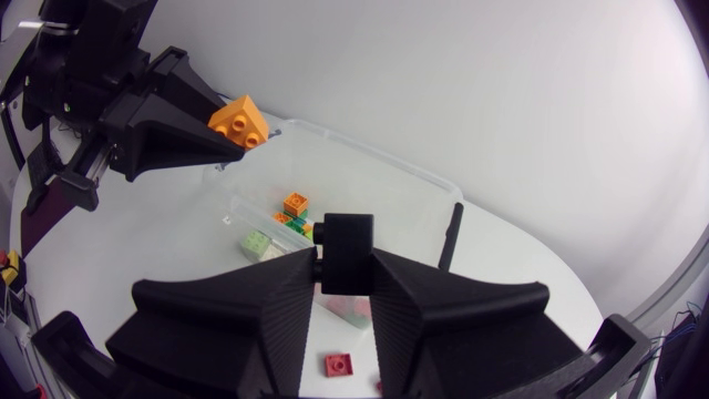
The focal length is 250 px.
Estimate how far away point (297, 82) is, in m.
0.67
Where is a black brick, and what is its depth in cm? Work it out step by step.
Location: (346, 249)
Edges: (344, 214), (344, 294)
Size in pixels = 294 - 214 = 80 px
True size ≈ 3.3 cm
Depth = focal length * true size / size in pixels = 250 * 3.3 / 80 = 10.3 cm
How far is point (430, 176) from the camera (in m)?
0.32
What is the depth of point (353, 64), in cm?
56.0
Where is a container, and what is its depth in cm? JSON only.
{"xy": [381, 176], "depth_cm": 35.6}
